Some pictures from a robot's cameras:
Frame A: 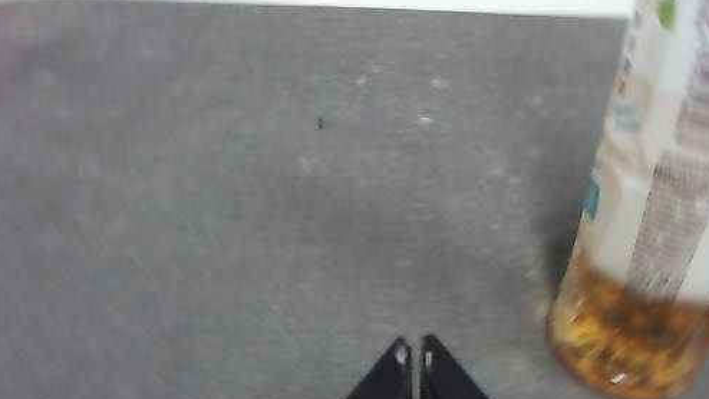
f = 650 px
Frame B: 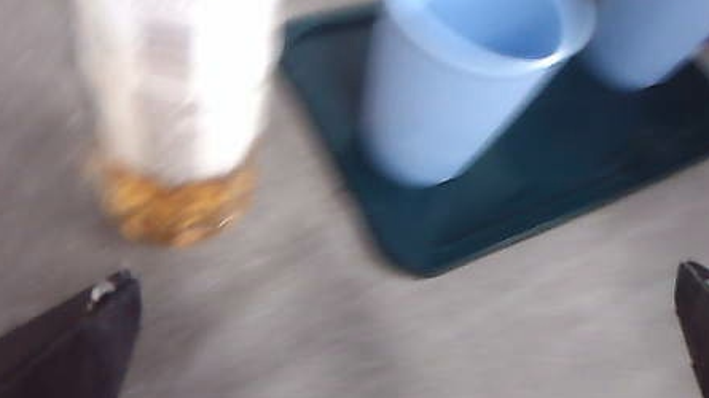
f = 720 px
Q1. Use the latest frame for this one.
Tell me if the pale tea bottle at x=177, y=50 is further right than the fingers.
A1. No

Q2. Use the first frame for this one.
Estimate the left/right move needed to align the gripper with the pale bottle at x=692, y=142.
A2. Roughly 8.5 cm to the right for the pale bottle at x=692, y=142.

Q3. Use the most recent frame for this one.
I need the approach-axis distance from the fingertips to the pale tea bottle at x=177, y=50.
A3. 9.7 cm along the approach axis.

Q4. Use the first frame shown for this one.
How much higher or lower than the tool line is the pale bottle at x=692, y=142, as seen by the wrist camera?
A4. About 1.6 cm up.

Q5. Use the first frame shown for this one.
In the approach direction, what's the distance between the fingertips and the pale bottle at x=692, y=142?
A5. Something like 9.3 cm.

